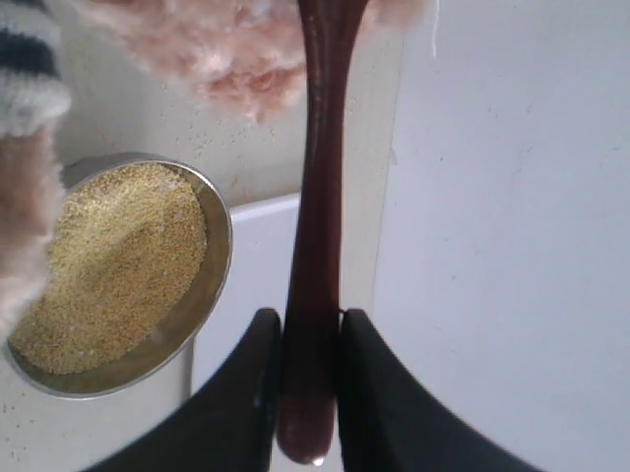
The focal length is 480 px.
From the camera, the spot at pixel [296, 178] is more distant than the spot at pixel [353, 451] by thirty-seven centimetres.
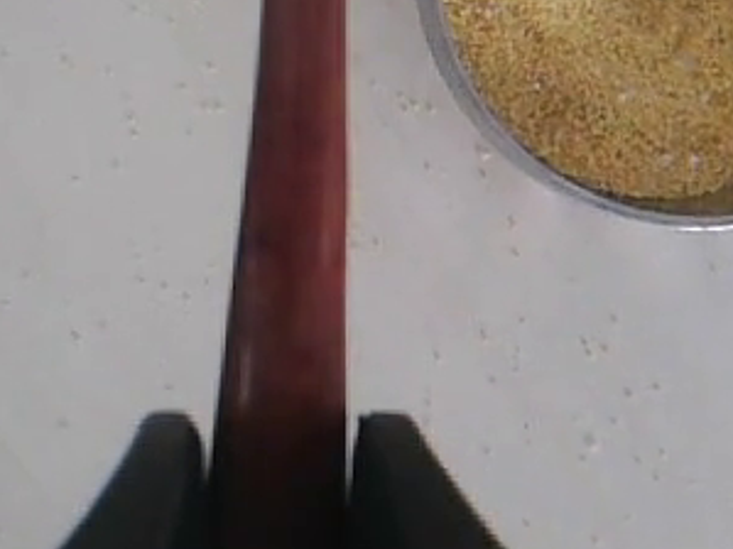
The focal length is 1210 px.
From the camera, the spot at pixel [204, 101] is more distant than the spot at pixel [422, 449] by twenty-three centimetres.
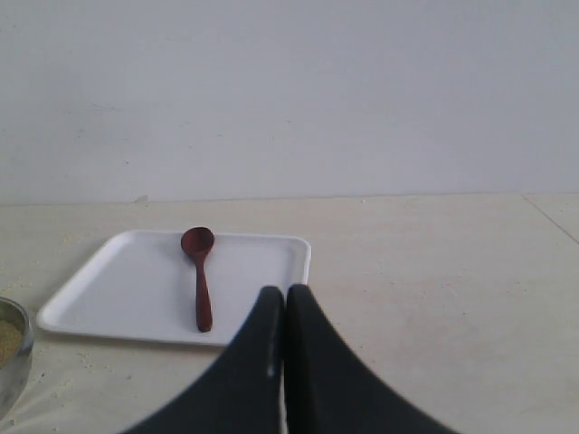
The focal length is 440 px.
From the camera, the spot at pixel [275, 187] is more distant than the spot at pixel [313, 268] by seventeen centimetres.
